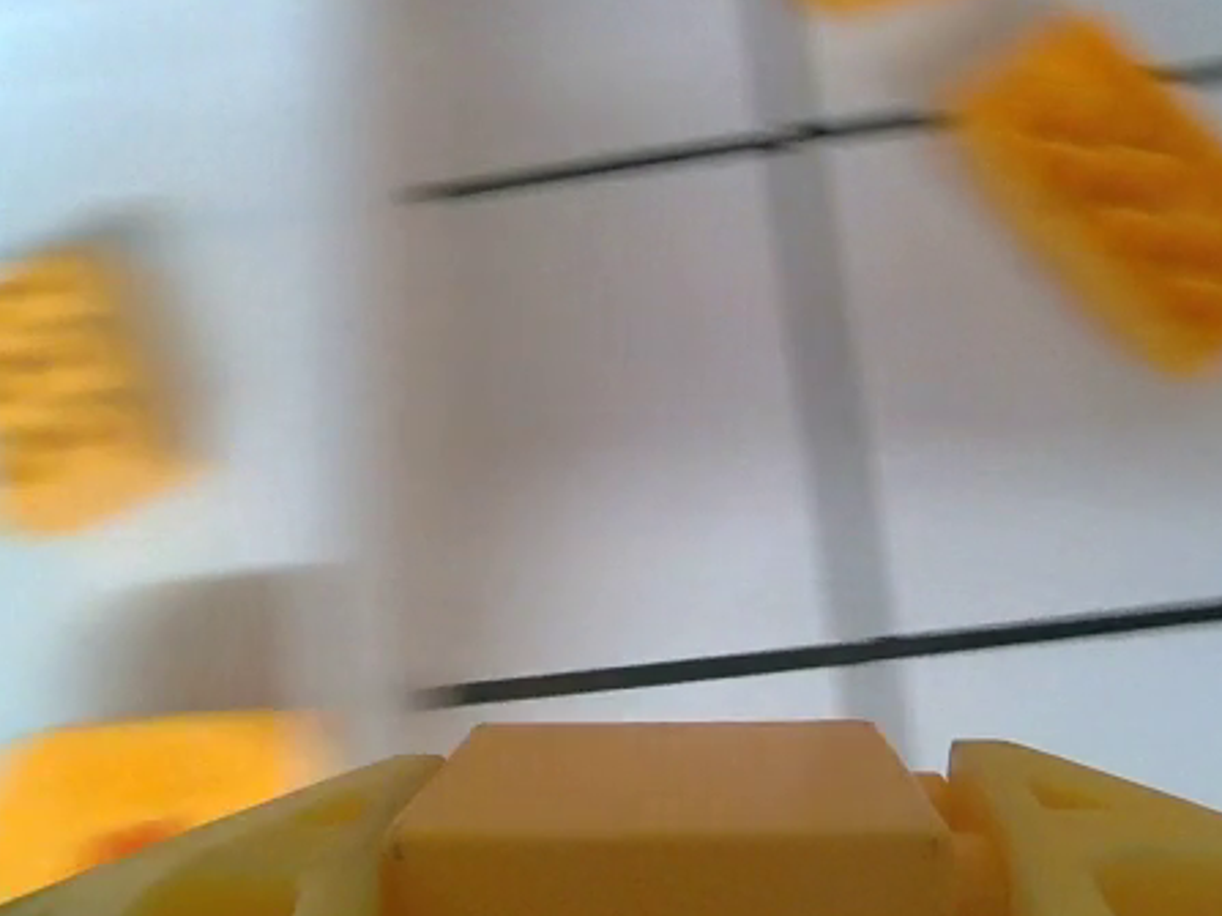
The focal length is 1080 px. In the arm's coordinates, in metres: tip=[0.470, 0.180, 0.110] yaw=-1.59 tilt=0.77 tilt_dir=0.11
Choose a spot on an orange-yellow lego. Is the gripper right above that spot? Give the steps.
Orange-yellow lego: pixel (662, 884)
Going straight down, the gripper lands at: (690, 814)
Error right in the picture ≈ 0.001 m
Error up in the picture ≈ -0.003 m
Picture right, in the arm's axes = (cos(yaw), sin(yaw)) = (cos(-1.59), sin(-1.59)) = (-0.019, -1.000)
Picture up, in the arm's axes = (-sin(yaw), cos(yaw)) = (1.000, -0.019)
Move = error right × picture right + error up × picture up = 0.001 × (-0.019, -1.000) + (-0.003) × (1.000, -0.019) = (-0.003, -0.001) m
Goal = tip + move = (0.470, 0.180) + (-0.003, -0.001) = (0.467, 0.179) m
Distance to move = √((-0.003)² + (-0.001)²) = 0.003 m
Lined up (within 0.02 m)? 0.003 < 0.02, so yes
